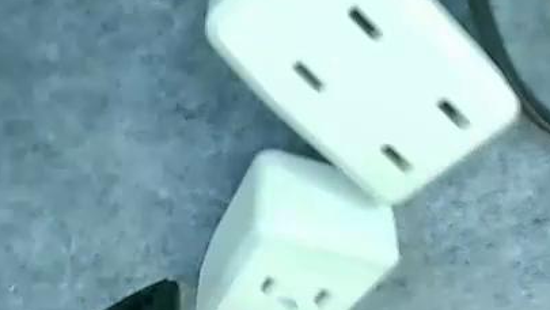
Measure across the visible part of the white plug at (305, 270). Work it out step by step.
Real size ≈ 3.6 cm
Edges: (219, 224), (359, 299)
Apparent size = sqrt((359 - 219)^2 + (299 - 224)^2) = 159 px
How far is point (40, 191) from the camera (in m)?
0.15
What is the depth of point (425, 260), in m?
0.17
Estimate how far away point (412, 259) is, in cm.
16.5
